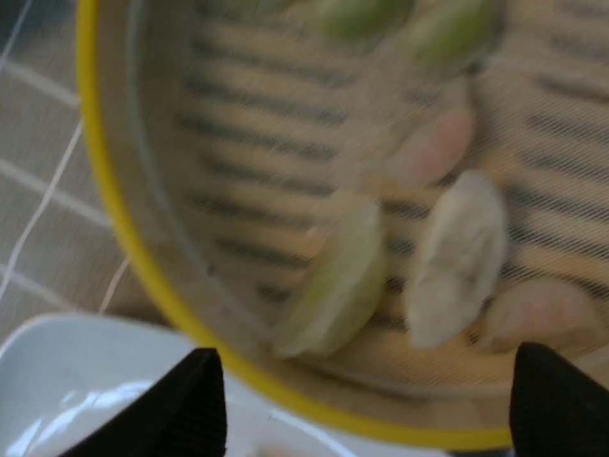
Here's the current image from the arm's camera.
- Estimate depth: the green dumpling at (337, 285). Report lengths in millimeters. No need to be exact.
= 209
- Compare the spot at (29, 56) with the spot at (543, 270): which one is closer to the camera?
= spot at (543, 270)
- What's the straight distance from the spot at (29, 56) over to the green dumpling at (337, 285)? Report lengths in millimeters. No need to be exact.
= 191
- how far apart the spot at (543, 270) and the spot at (348, 140)
Report lengths in millimeters. No need to be exact.
= 90
- What's the 3D distance the spot at (424, 112) to the spot at (233, 82)? Report lengths in millimeters. No need to be exact.
= 76
- How much distance separates the camera from the spot at (183, 164)? Report lengths in millimeters. No need to be exact.
= 227
- Range to the spot at (348, 140)? Report lengths in millimeters. No need to be exact.
= 226
